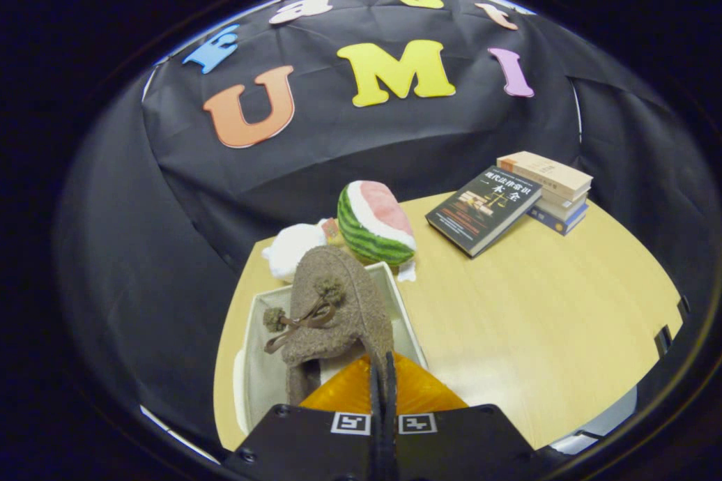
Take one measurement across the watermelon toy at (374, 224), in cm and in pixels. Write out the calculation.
True span ≈ 14.1 cm
Edge pixels: (344, 240), (403, 210)
Span in the image = √((403 - 344)² + (240 - 210)²) = 66 px
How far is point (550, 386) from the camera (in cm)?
20.5
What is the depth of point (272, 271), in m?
0.44
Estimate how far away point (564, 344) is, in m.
0.25
